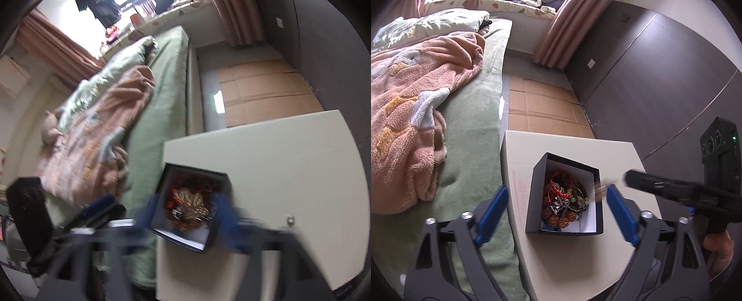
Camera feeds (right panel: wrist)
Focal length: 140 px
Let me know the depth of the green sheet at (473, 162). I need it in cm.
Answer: About 21.0 centimetres
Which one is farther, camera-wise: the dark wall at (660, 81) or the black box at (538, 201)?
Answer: The dark wall
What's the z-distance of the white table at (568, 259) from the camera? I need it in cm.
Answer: About 18.6 centimetres
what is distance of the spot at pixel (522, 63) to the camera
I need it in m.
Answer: About 1.352 metres
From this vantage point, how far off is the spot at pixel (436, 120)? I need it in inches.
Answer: About 6.8 inches
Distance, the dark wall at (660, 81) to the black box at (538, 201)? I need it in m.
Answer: About 0.951 metres
